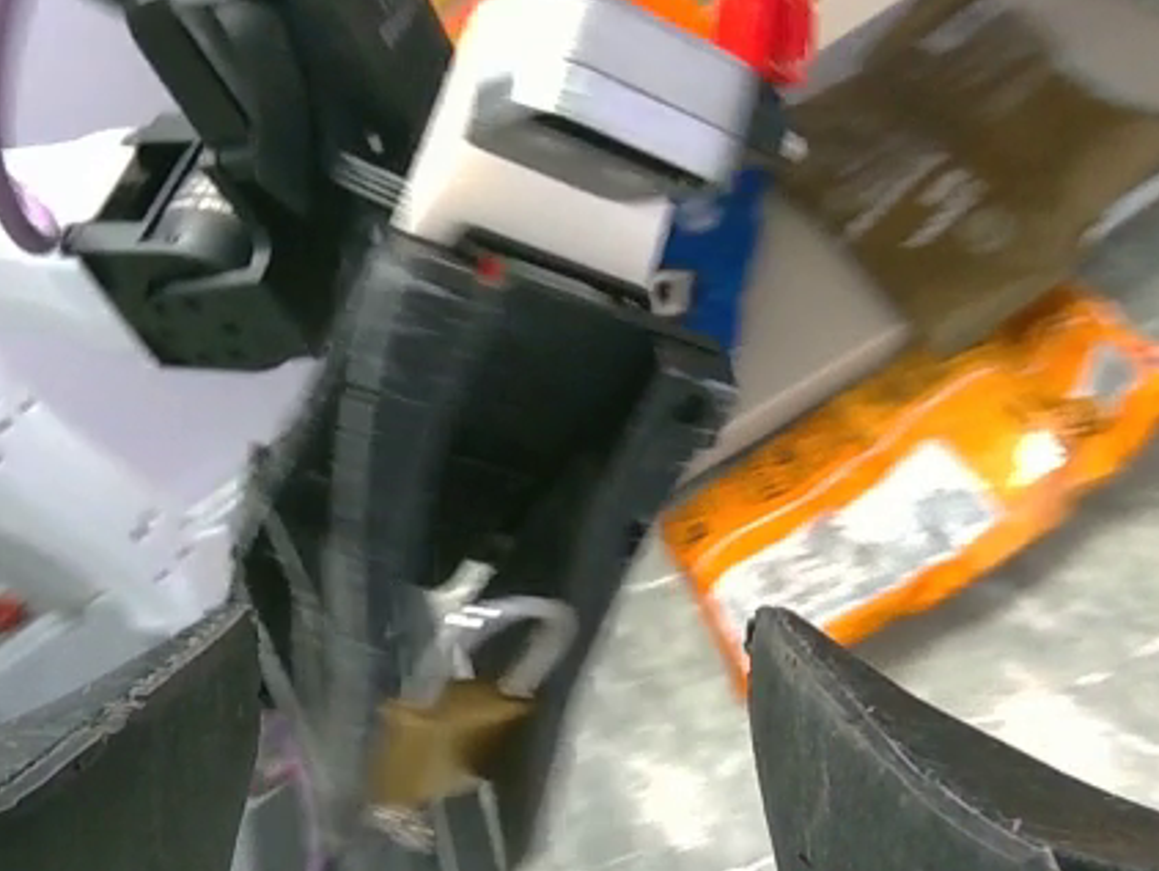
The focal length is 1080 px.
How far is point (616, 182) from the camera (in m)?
0.214
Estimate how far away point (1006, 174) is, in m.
0.612
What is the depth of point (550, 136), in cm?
19.4
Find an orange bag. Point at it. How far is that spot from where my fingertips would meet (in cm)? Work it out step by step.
Where the fingertips would meet: at (503, 628), depth ≈ 14.9 cm
Orange bag: at (951, 460), depth ≈ 54.5 cm
Ahead = object depth - fingertip depth = 54.5 - 14.9 = 39.6 cm
Right of the fingertips ≈ 21.2 cm
Down from the fingertips ≈ -3.6 cm
Distance = √(ahead² + right² + down²) = √(39.6² + 21.2² + (-3.6)²) = 45.1 cm
